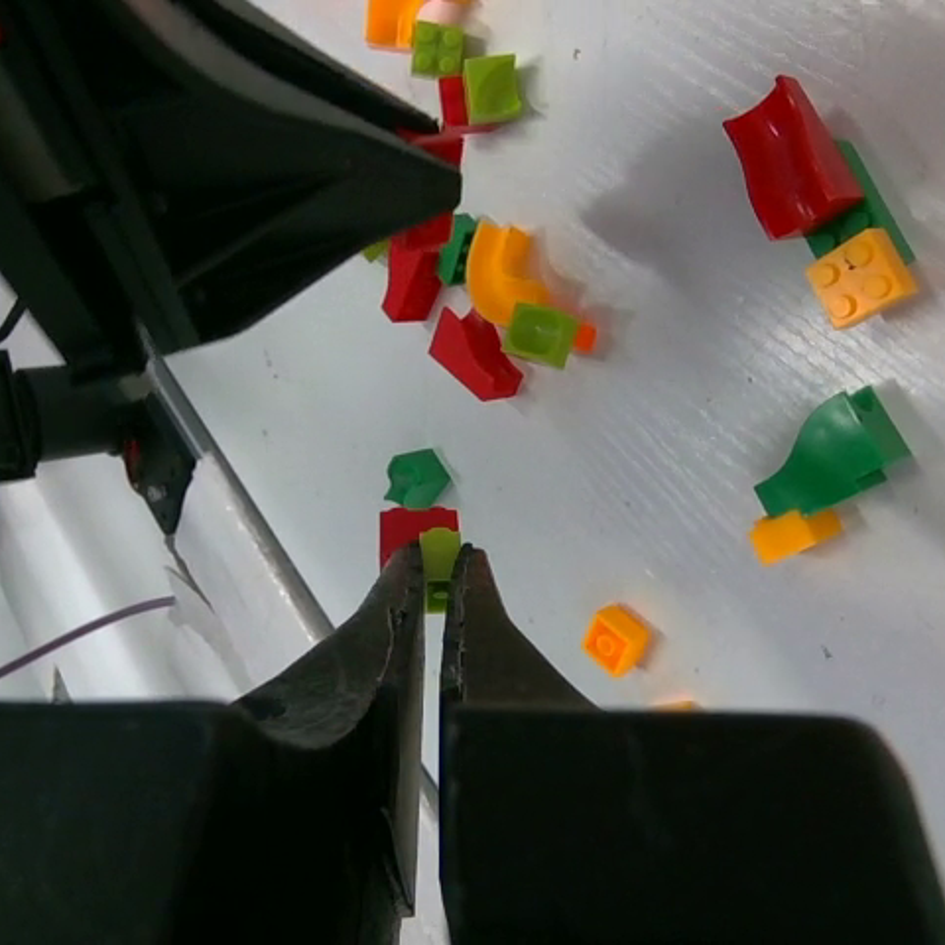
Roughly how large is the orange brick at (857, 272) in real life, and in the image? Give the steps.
Physical size ≈ 1.7 cm
Opposite edges: (842, 243), (879, 313)
Size in pixels = sqrt((879 - 842)^2 + (313 - 243)^2) = 79 px
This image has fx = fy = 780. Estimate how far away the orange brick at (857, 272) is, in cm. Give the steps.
Distance = focal length * physical size / size in pixels = 780 * 1.7 / 79 = 16.8 cm
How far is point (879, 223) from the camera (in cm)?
16.8
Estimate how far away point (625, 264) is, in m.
0.228
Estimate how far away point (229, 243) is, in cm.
16.6
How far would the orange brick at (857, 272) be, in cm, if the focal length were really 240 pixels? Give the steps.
Distance = focal length * physical size / size in pixels = 240 * 1.7 / 79 = 5.2 cm
